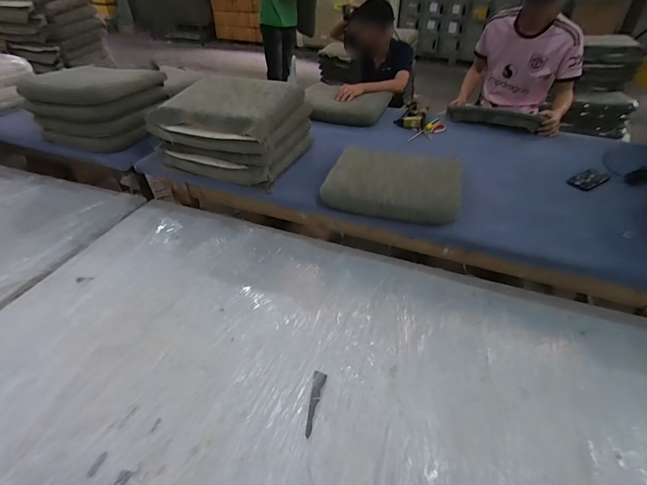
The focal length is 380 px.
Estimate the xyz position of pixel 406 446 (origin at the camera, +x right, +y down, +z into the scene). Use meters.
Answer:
(0.175, 0.428, 0.803)

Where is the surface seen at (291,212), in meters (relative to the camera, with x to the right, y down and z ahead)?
(-0.115, -0.108, 1.369)

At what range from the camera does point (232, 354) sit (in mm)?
993

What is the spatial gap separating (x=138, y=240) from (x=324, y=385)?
85.7cm

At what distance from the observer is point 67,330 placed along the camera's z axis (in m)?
1.03

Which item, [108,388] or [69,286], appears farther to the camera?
[69,286]

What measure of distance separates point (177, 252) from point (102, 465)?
2.128 ft

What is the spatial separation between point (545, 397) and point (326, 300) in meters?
0.59

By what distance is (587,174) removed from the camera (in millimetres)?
1378

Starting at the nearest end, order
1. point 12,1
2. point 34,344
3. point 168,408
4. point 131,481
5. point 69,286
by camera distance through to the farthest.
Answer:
point 131,481 < point 168,408 < point 34,344 < point 69,286 < point 12,1

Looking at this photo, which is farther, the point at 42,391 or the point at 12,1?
the point at 12,1

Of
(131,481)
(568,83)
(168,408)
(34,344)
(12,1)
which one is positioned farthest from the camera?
(12,1)

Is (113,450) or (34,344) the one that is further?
(34,344)

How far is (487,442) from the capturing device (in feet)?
2.64

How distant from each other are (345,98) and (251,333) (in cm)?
130.3

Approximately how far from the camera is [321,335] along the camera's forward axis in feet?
3.37

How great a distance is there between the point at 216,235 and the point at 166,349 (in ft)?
1.50

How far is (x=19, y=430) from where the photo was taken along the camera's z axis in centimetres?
84.1

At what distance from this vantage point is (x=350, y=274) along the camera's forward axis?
3.929 ft

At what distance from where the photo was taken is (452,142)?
1676mm

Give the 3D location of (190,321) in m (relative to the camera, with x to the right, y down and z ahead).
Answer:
(-0.372, 0.220, 1.069)

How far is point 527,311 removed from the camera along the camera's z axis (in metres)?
1.11

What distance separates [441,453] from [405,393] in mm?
140
